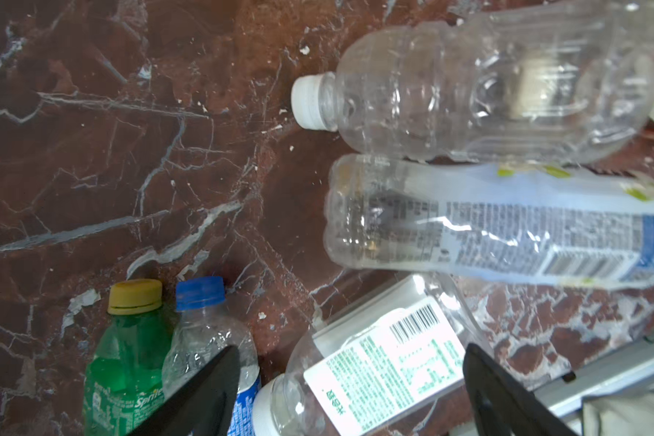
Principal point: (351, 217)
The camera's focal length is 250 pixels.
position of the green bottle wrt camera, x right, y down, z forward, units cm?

[-15.3, 11.1, 16.6]

